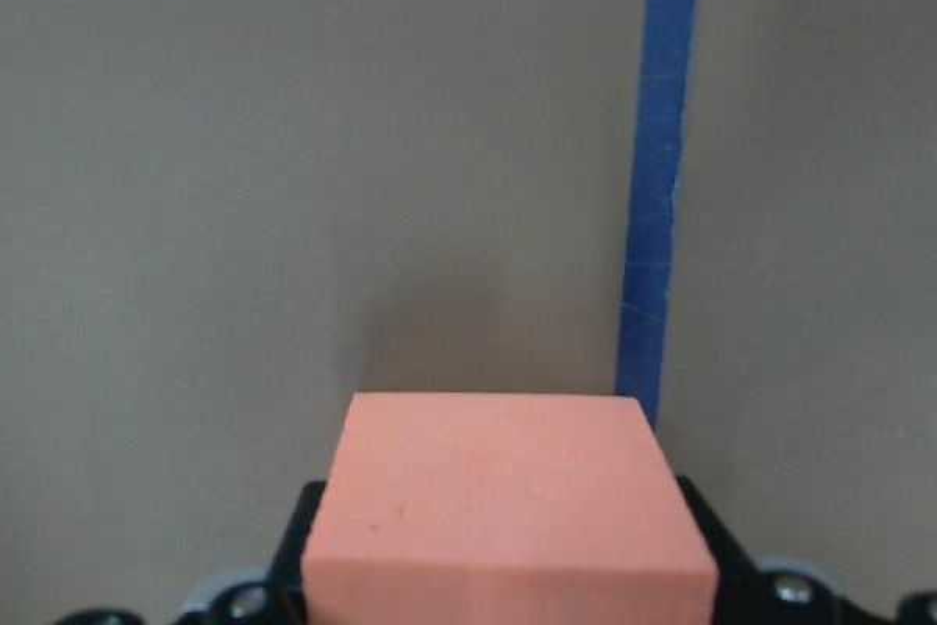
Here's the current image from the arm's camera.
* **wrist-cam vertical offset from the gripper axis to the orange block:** 0.9 in up
